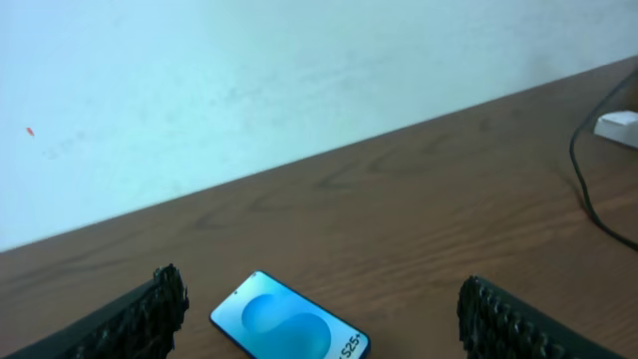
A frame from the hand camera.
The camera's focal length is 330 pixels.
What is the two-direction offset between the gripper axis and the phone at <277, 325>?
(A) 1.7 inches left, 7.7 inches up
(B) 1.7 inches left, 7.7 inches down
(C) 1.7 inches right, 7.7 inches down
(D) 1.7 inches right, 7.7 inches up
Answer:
B
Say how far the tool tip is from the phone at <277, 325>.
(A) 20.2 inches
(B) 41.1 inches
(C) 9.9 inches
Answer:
C
